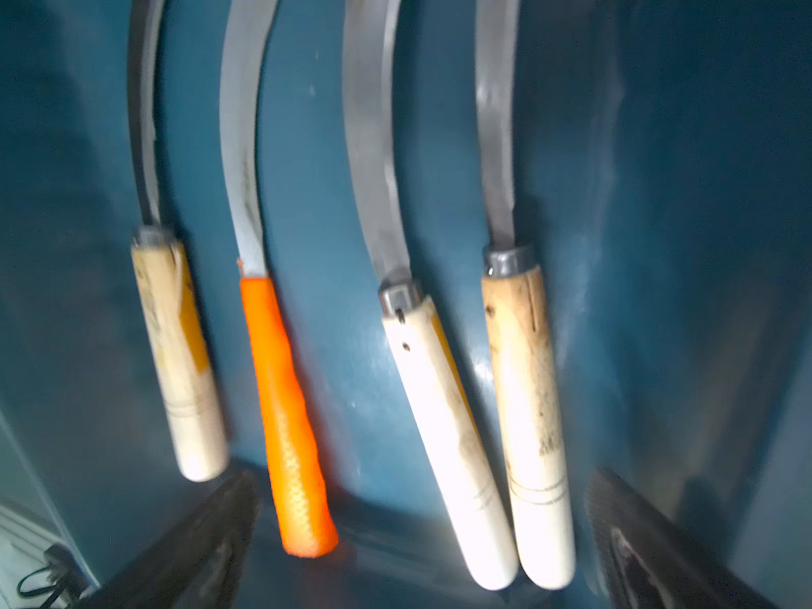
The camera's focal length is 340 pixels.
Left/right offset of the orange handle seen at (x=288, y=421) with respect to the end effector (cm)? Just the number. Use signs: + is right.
-6.1
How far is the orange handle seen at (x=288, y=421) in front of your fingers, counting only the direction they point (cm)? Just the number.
6.1
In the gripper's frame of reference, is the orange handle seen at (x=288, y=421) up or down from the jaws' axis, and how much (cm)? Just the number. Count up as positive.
-3.6
